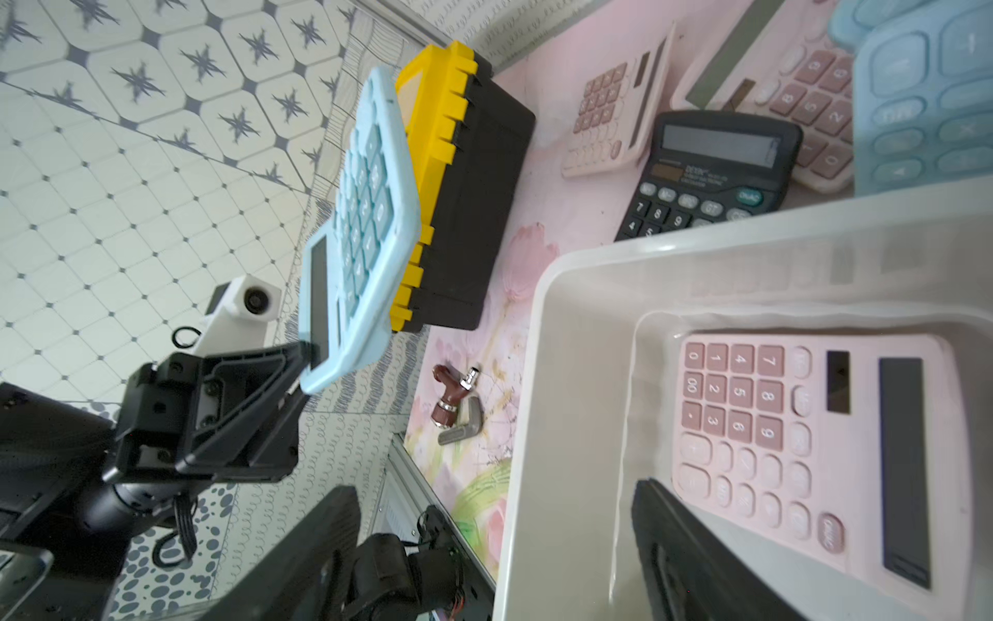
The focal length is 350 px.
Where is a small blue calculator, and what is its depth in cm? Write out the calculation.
Position in the image: (357, 253)
Edges: (318, 392), (399, 110)
Apparent size = √((399 - 318)² + (392 - 110)²) = 293 px
Actual size ≈ 15.1 cm
Depth = focal length × actual size / apparent size = 350 × 15.1 / 293 = 18.0 cm
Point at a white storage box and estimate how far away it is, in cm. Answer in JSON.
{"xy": [884, 262], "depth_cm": 14.3}
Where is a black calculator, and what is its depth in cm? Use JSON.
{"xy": [715, 175], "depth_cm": 27.8}
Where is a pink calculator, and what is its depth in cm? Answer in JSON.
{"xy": [822, 447], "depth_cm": 20.1}
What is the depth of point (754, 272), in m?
0.177
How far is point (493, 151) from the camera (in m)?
0.492
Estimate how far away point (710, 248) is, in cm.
15.9
